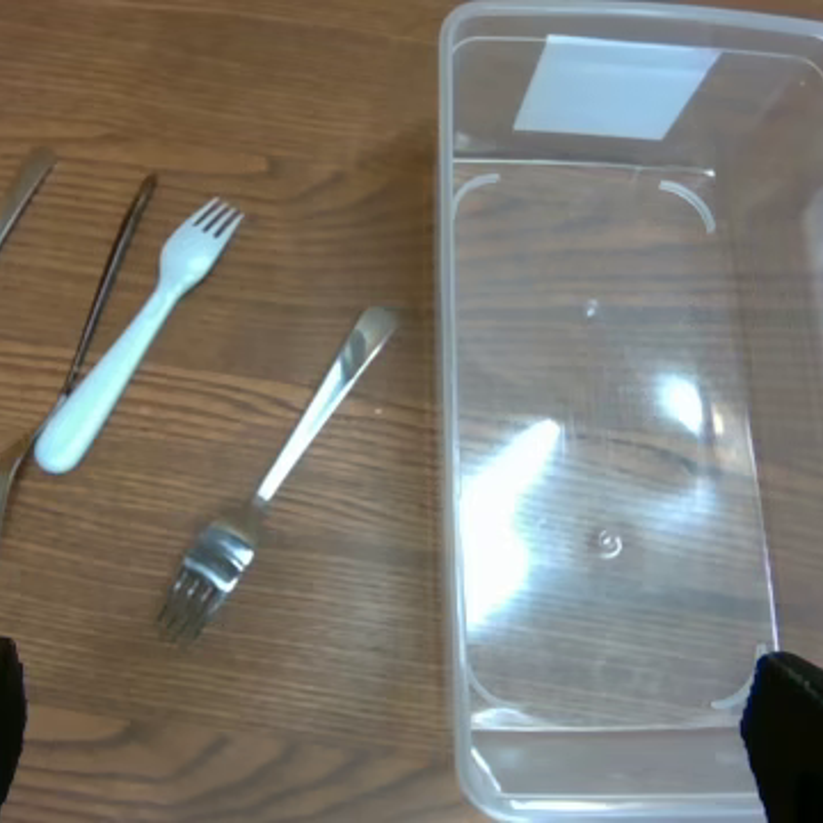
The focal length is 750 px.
(1) Should a planner that only sees the left half of the picture be able to grasp the white plastic fork near x=138, y=332?
Solution: Yes.
(2) To blur out the metal forks near x=252, y=515 for privacy, which half of the image should I blur, right or left?
Solution: Left.
(3) If this photo were printed as a transparency, would the metal forks near x=252, y=515 appear on the right or left when viewed face-up?
Solution: Left.
